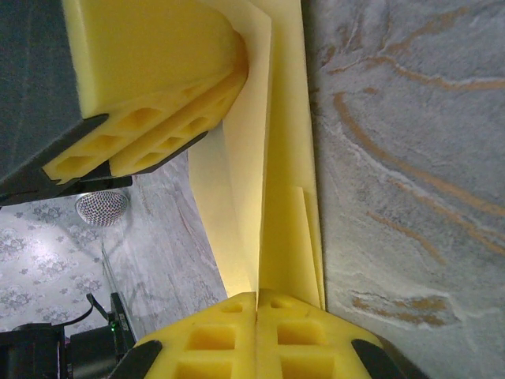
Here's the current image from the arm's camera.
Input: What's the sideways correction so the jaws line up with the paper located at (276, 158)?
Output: right 0.2 inches
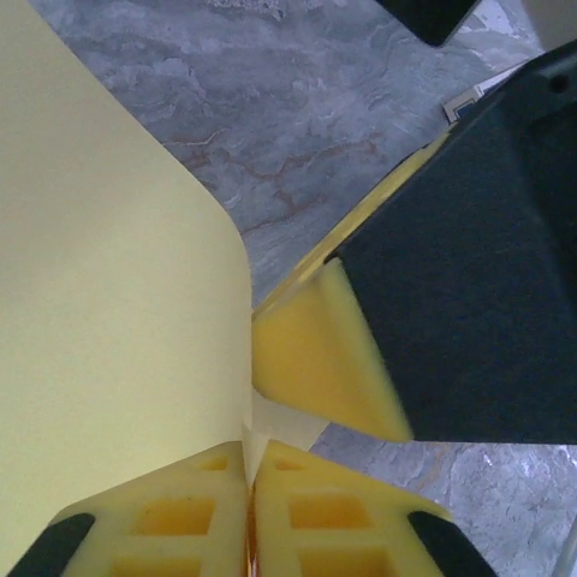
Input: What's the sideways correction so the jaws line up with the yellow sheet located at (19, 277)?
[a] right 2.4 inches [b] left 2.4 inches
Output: b
